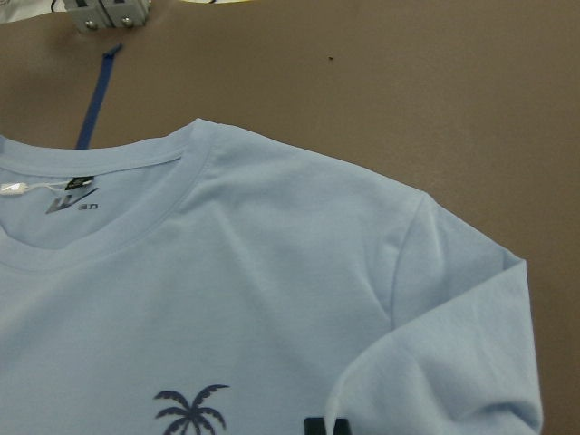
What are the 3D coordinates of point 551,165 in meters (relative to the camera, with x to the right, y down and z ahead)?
(0.162, -0.032, 0.260)

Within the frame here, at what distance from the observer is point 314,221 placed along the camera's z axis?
10.22 inches

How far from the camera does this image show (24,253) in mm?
273

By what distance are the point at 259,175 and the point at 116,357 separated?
0.457 feet

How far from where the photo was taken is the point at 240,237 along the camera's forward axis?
0.855ft

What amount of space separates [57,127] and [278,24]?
0.643 feet

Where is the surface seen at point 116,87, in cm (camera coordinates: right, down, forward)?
(-14.1, -10.4, 33.8)

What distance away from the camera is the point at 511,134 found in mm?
275

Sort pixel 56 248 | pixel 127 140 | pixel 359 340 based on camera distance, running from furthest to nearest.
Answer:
pixel 127 140, pixel 56 248, pixel 359 340

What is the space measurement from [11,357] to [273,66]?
263 millimetres

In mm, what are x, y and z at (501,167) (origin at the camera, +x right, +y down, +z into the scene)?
(133, -31, 264)

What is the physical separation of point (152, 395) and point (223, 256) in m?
0.085

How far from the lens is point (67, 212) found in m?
0.285

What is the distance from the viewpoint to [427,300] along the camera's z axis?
9.02 inches

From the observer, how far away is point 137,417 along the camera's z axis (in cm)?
21.7

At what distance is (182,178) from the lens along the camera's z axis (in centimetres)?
28.8

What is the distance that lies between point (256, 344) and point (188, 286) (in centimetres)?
5.5

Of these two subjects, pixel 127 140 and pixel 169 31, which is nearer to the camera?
pixel 127 140

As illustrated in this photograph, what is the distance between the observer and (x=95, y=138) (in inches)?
12.41

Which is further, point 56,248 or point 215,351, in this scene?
point 56,248

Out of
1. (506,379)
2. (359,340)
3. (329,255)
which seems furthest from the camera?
(329,255)

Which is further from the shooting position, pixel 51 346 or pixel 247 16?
pixel 247 16

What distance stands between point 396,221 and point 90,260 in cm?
19.3
